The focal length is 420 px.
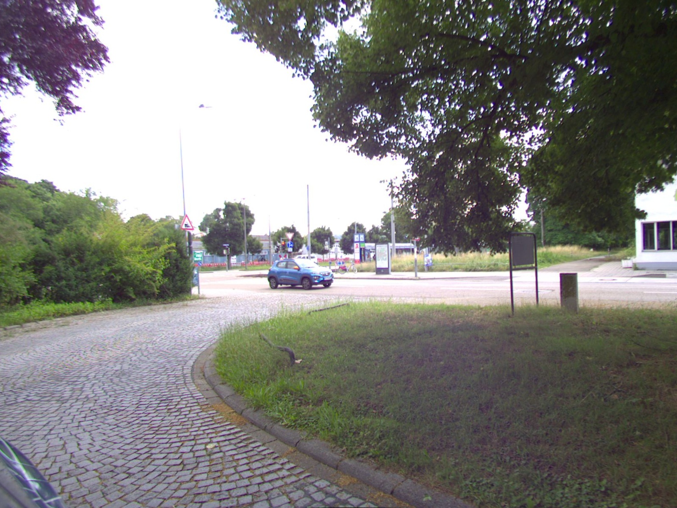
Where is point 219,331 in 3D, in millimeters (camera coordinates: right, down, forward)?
(-2940, 1871, 10564)

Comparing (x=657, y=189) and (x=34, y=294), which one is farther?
(x=34, y=294)

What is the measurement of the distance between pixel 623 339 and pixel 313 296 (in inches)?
567

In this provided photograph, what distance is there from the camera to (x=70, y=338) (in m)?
10.4

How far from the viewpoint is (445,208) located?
8.04 metres

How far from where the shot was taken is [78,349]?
883cm

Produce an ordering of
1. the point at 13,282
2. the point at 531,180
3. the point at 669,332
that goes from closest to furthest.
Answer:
the point at 669,332 → the point at 531,180 → the point at 13,282

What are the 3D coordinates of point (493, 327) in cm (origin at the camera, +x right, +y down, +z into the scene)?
(293, 135, 786)

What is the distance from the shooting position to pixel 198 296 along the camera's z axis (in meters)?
22.0

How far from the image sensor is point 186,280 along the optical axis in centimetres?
1801

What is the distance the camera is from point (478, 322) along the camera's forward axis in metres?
8.63

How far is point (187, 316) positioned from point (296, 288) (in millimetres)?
6781

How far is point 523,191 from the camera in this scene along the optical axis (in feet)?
29.0

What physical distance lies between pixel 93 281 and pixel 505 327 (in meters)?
13.7

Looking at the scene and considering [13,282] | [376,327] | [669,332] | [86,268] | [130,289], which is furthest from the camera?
[130,289]

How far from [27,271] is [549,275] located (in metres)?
26.6

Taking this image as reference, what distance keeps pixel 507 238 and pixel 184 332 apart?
7918 millimetres

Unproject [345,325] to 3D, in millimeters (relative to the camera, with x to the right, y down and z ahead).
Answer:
(157, 1519, 9192)

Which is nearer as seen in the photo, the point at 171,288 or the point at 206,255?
the point at 171,288

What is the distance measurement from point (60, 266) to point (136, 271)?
229cm

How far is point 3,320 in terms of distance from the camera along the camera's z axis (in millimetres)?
11872

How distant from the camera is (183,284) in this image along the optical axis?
1795 cm
